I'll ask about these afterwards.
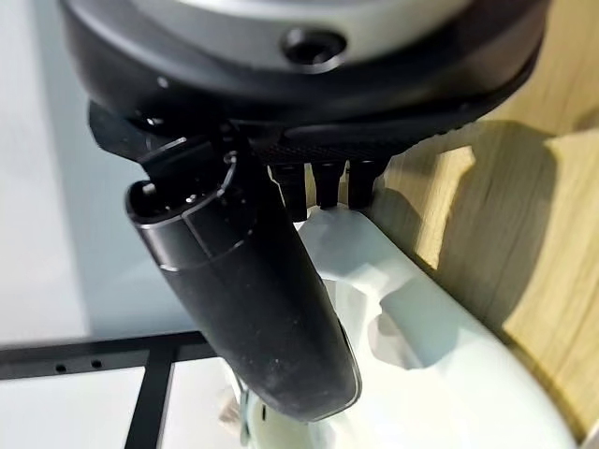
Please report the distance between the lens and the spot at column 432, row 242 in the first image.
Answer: approx. 13.9 cm
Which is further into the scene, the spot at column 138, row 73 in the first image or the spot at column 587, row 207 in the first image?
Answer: the spot at column 587, row 207 in the first image
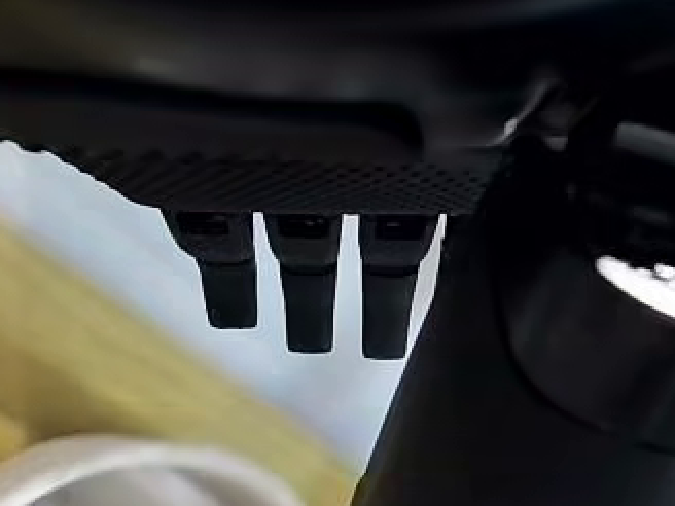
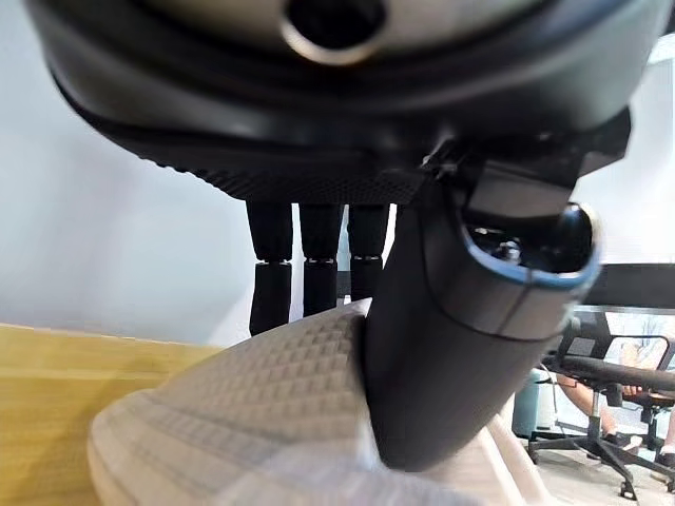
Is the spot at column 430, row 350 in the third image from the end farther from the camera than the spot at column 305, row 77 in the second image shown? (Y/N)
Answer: Y
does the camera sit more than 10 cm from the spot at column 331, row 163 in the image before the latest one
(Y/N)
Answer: N
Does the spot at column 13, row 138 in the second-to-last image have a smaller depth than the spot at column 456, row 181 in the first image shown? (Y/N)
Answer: Y
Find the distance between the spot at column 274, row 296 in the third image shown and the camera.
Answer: approx. 15.0 cm
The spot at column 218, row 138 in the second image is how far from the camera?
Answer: approx. 6.3 cm
